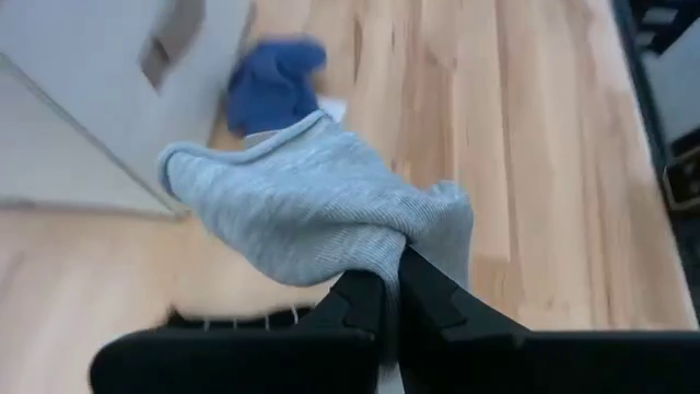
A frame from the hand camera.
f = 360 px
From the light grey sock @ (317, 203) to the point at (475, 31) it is 17 in.
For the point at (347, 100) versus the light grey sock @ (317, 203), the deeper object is the point at (347, 100).
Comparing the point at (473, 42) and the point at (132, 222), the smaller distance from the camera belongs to the point at (132, 222).
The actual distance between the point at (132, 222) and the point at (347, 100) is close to 9 in.
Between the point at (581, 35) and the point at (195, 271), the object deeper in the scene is the point at (581, 35).
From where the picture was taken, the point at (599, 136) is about 14 in away.
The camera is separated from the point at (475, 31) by 17 in.
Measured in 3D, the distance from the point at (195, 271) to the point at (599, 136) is 16 in.
